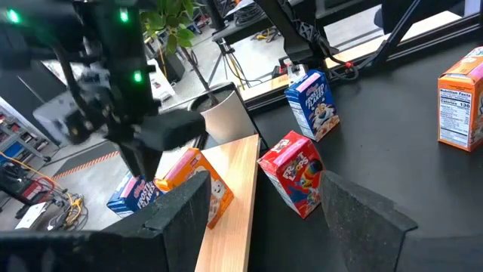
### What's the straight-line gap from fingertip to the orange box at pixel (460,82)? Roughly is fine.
33 centimeters

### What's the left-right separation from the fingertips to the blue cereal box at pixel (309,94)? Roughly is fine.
right 11 centimeters

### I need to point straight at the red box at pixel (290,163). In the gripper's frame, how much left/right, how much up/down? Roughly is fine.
right 5 centimeters, down 9 centimeters

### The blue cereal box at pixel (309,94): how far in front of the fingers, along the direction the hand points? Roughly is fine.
36 centimeters

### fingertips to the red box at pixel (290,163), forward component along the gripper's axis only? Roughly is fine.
21 centimeters

